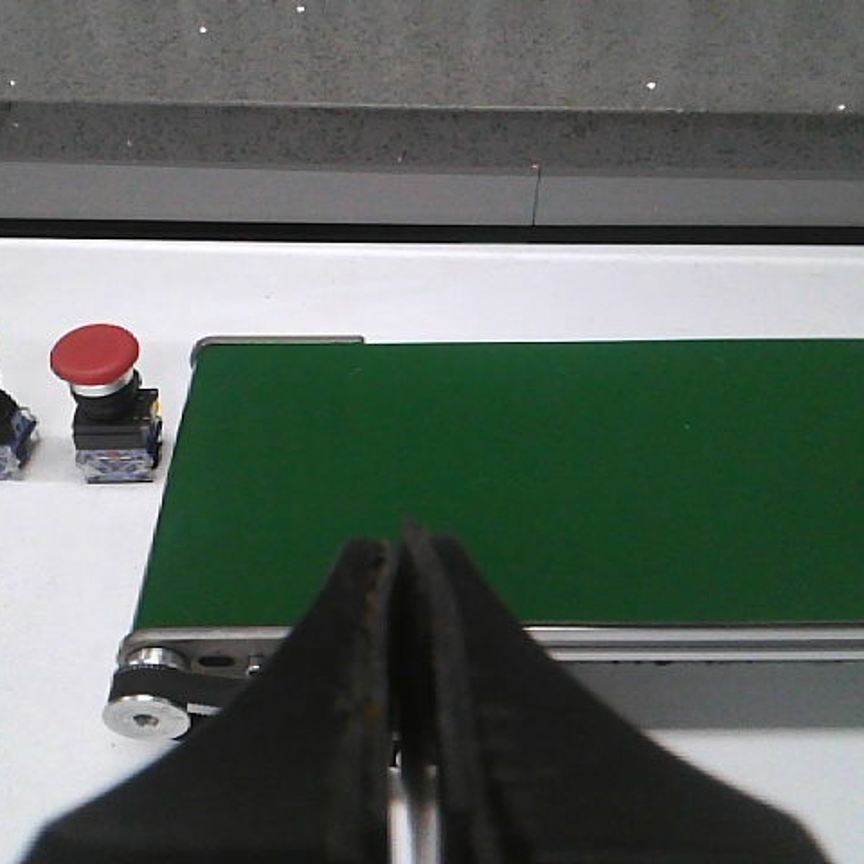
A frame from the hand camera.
Give me the width of the red mushroom-head button, please. Measure in m.
0.037 m.
